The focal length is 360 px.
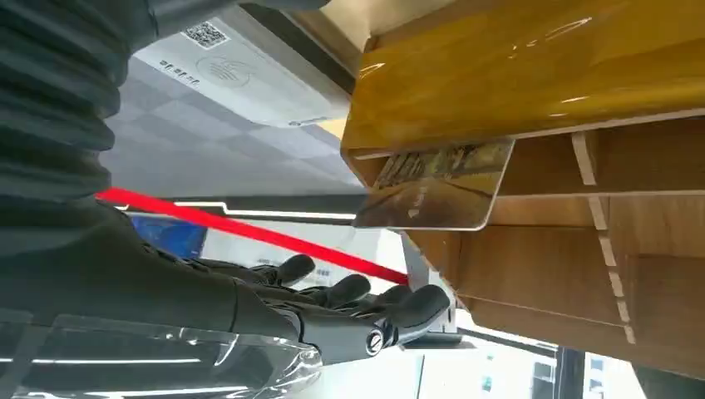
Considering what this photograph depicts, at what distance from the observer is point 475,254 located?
24.5cm

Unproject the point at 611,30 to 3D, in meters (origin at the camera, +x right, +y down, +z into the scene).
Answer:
(0.078, -0.052, 0.107)

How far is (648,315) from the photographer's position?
195 millimetres

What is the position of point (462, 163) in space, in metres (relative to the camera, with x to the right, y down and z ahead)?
(0.039, -0.014, 0.130)

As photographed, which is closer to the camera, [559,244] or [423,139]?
[423,139]

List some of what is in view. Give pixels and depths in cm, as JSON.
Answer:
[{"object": "card", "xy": [436, 185], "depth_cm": 12.8}]

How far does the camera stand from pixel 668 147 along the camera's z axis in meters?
0.12

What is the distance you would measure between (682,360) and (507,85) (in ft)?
0.58

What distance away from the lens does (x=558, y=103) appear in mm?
113

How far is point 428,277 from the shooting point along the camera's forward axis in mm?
1231

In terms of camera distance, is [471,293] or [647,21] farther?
[471,293]

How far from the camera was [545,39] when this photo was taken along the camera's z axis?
12.1cm

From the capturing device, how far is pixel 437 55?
6.07 inches

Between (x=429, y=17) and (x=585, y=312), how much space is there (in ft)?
0.57

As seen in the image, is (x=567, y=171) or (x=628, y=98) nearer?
(x=628, y=98)

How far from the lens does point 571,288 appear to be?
0.662 feet

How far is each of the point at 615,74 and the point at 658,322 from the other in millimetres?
161

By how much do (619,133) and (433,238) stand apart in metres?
0.12
